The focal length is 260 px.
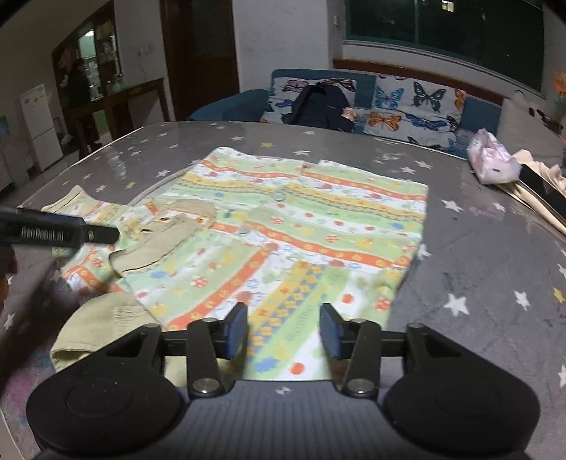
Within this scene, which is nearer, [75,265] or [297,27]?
[75,265]

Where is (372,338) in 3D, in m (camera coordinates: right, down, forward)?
(0.030, 0.032, 0.081)

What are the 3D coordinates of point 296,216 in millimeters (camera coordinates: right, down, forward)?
(16, -31, 282)

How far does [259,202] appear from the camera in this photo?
0.309 m

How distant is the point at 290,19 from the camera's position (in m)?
1.433

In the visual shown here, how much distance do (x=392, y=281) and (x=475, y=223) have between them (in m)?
0.181

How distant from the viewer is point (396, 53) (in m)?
1.684

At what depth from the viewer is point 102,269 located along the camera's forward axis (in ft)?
0.706

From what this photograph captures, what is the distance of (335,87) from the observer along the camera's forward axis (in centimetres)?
126.3

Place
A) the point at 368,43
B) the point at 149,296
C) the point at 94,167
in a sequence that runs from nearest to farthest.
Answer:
the point at 149,296 < the point at 94,167 < the point at 368,43

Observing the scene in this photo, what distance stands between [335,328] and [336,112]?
54.29 inches

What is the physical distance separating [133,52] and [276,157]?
306.7cm

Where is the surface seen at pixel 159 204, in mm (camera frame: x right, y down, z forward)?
(-160, -53, 313)

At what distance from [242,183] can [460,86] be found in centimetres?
202.7

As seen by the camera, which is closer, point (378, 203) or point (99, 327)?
point (99, 327)

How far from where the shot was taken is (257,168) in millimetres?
377

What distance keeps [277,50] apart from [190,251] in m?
2.082

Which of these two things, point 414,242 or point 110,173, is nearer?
point 414,242

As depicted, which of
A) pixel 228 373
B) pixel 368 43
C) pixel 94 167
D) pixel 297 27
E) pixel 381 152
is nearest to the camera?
pixel 228 373

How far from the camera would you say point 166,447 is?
3.5 centimetres

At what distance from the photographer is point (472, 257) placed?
0.219 meters

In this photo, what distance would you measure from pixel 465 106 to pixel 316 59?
1123 millimetres

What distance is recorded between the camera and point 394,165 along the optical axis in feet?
1.238
